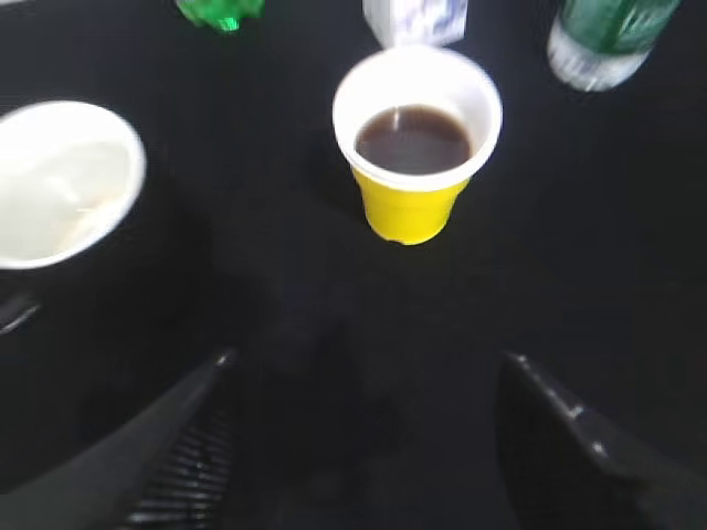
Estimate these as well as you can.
Out of the surface at (x=262, y=374) and the white cup at (x=55, y=182), which is closer in?
Answer: white cup at (x=55, y=182)
Which is farther from the spot the photo was taken from, the surface at (x=618, y=481) or the surface at (x=456, y=490)?
Answer: surface at (x=456, y=490)
Measure how far the surface at (x=262, y=374) and the white cup at (x=55, y=182) are from each other. [centimetres]
Answer: 13.0
what depth is the surface at (x=156, y=124) at
[centimetres]
Answer: 34.6
Find the depth of the surface at (x=296, y=315). [centimetres]
Answer: 28.8
Give me the range from the camera to the surface at (x=181, y=123). [centimetres]
Answer: 34.5
What's the range from the camera to the surface at (x=314, y=188), in centimetres?
Answer: 32.0
